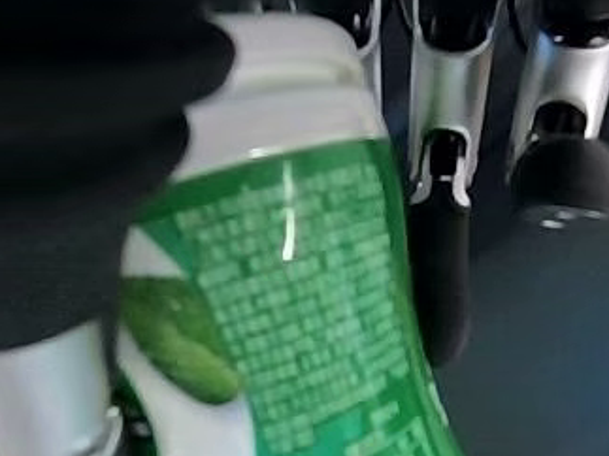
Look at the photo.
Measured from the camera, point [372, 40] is 13.9 cm away.
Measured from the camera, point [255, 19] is 8.7 cm away.
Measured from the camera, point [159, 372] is 8.8 cm away.
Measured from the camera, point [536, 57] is 12.3 cm away.
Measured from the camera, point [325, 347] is 8.9 cm away.
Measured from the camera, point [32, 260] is 6.7 cm away.
